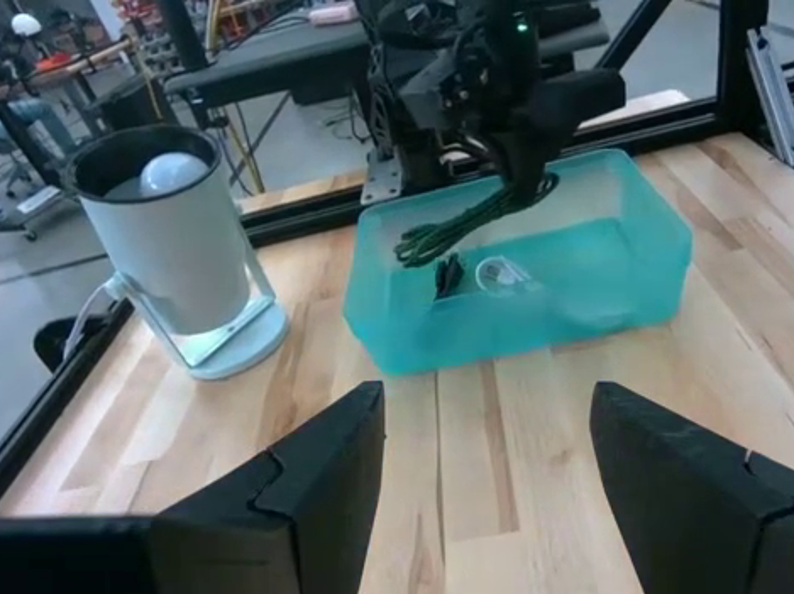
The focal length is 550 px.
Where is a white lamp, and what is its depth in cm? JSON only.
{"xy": [158, 203], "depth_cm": 46.2}
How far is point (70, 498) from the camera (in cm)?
50.3
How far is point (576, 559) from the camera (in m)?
0.360
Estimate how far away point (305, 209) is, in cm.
89.9
